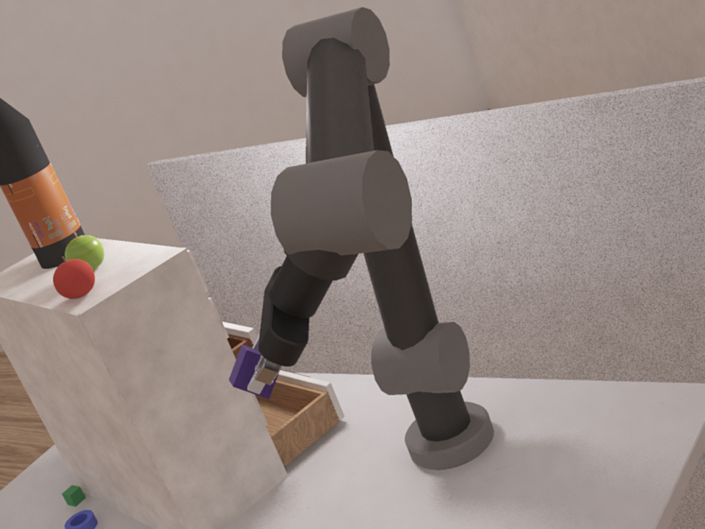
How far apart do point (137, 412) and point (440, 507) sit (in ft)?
1.530

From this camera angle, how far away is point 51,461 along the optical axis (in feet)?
6.940

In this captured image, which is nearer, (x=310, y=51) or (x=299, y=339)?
(x=299, y=339)

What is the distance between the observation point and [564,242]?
1920mm

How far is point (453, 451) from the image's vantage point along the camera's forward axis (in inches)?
63.25

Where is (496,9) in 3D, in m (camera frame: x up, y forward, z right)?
(1.208, 5.028, 0.680)

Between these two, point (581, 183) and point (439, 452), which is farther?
point (581, 183)

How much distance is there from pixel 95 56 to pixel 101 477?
3202mm

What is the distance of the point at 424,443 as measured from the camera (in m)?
1.645

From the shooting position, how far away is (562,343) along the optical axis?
6.692ft

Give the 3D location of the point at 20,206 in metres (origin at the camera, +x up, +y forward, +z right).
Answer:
(0.094, 1.715, -0.537)

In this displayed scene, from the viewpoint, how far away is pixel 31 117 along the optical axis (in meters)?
4.617

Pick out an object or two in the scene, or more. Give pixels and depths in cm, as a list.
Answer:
- cube [73,495]: 191.3 cm

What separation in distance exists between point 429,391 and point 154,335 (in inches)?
16.52

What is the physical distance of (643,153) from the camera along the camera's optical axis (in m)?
1.748

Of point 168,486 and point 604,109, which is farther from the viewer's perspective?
point 604,109

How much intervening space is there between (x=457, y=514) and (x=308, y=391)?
432 millimetres

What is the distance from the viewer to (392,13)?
205.06 inches
